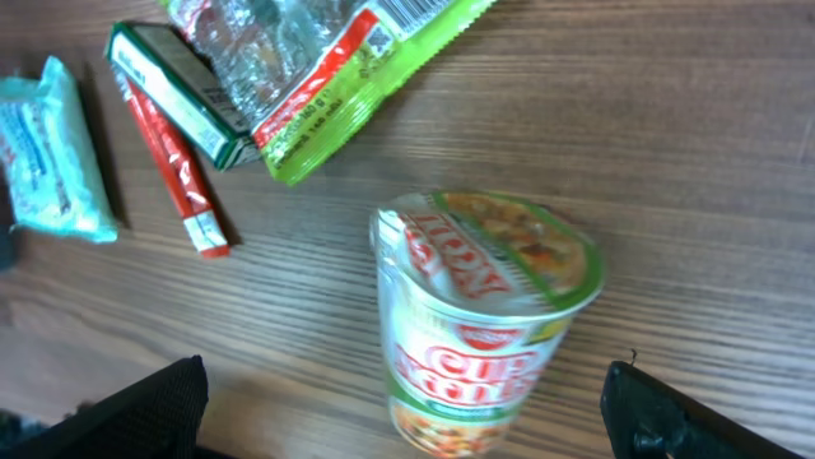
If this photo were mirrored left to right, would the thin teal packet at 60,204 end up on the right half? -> yes
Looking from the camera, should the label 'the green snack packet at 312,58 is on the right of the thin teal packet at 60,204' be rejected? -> no
